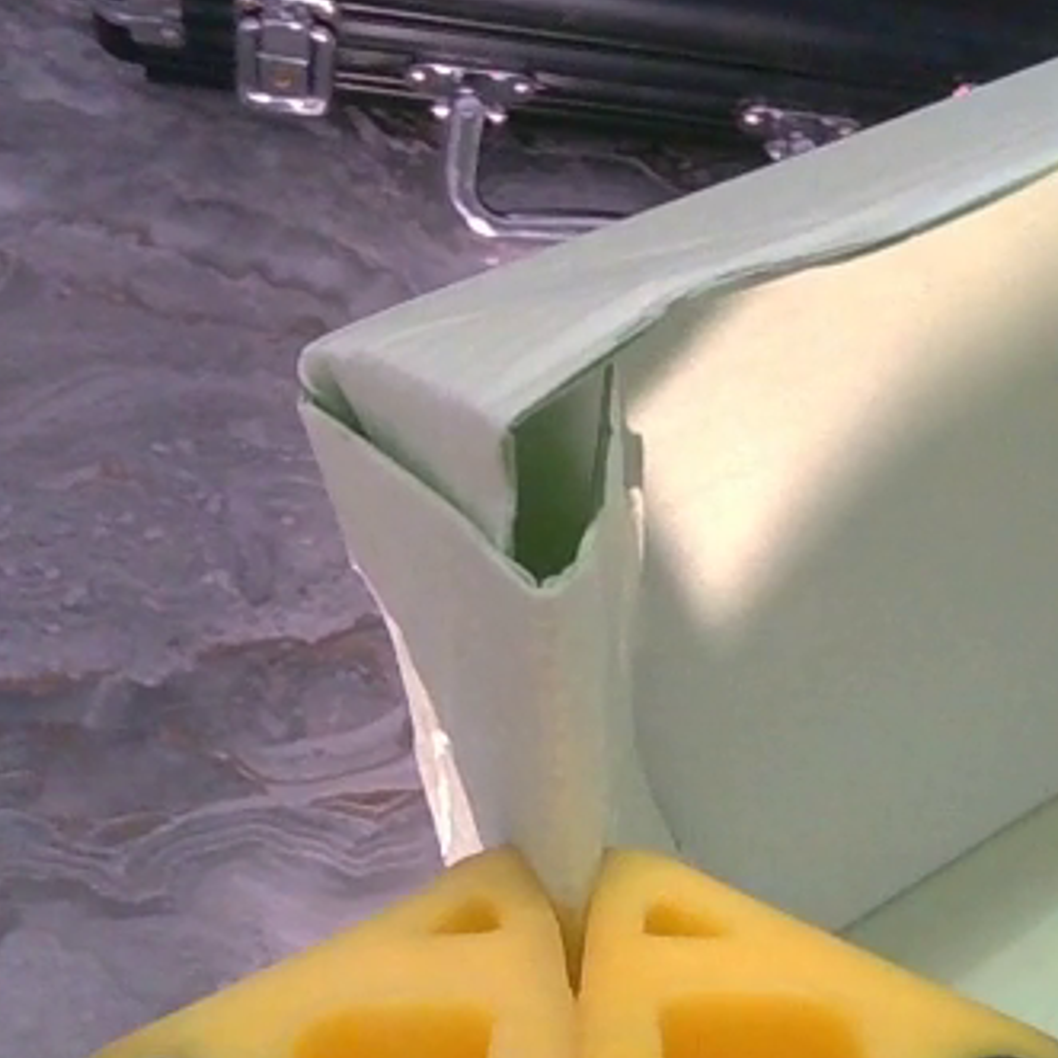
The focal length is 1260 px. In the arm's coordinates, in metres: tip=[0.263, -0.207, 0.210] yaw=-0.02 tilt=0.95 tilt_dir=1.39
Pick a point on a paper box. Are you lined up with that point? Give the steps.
Paper box: pixel (1018, 490)
Where the gripper would land, going straight down: (373, 1054)
Offset right in the picture ≈ 0.062 m
Offset up in the picture ≈ 0.055 m
Picture right, in the arm's axes = (cos(yaw), sin(yaw)) = (cos(-0.02), sin(-0.02)) = (1.000, -0.020)
Picture up, in the arm's axes = (-sin(yaw), cos(yaw)) = (0.020, 1.000)
Move = offset right × picture right + offset up × picture up = 0.062 × (1.000, -0.020) + 0.055 × (0.020, 1.000) = (0.063, 0.054) m
New position = tip + move = (0.263, -0.207) + (0.063, 0.054) = (0.326, -0.153) m
Distance to move = √(0.063² + 0.054²) = 0.083 m
Lined up (within 0.02 m)? 0.083 ≥ 0.02, so no
